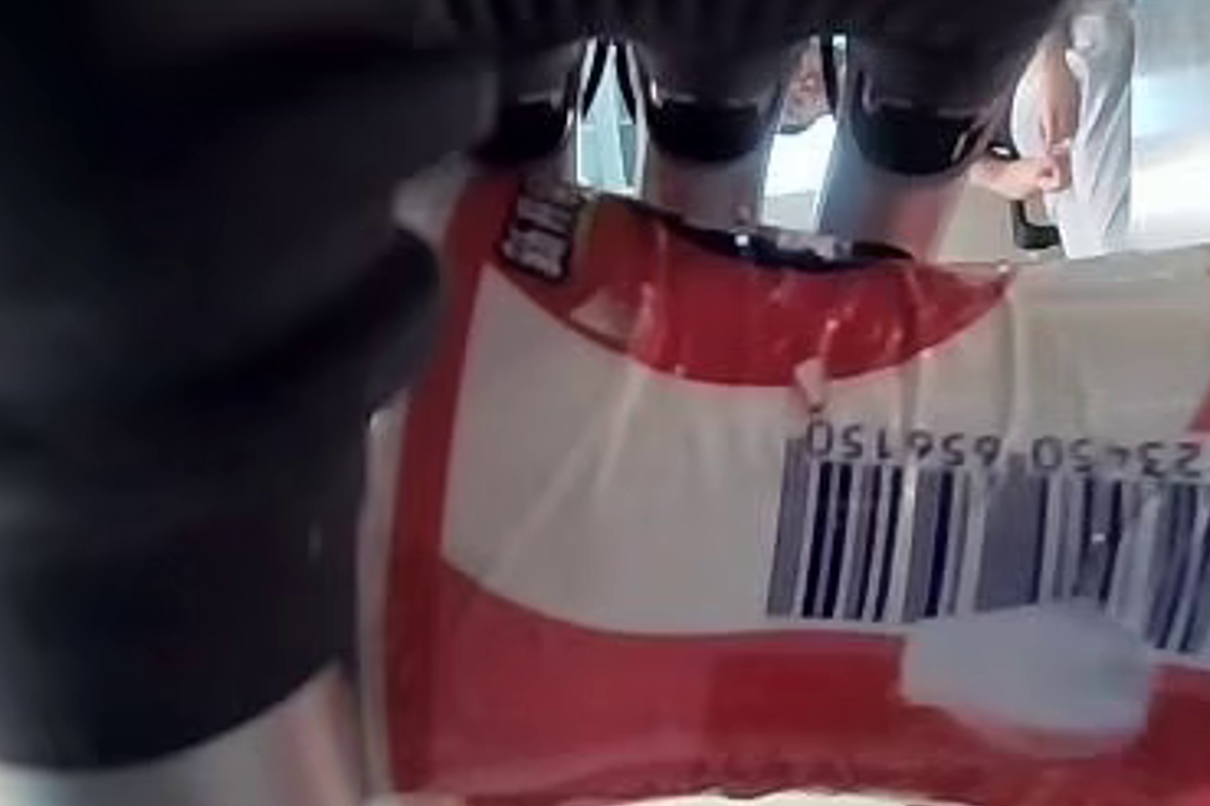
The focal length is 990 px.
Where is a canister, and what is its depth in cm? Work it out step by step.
Pixel: (903, 561)
Opposite edges: (871, 790), (924, 265)
Size in the image = √((924 − 871)² + (790 − 265)²) = 528 px
Real size ≈ 5.1 cm
Depth = focal length × real size ÷ size in the image = 990 × 5.1 ÷ 528 = 9.6 cm
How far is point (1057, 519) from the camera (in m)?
0.089
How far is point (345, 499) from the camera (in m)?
0.068
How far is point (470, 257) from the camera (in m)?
0.089
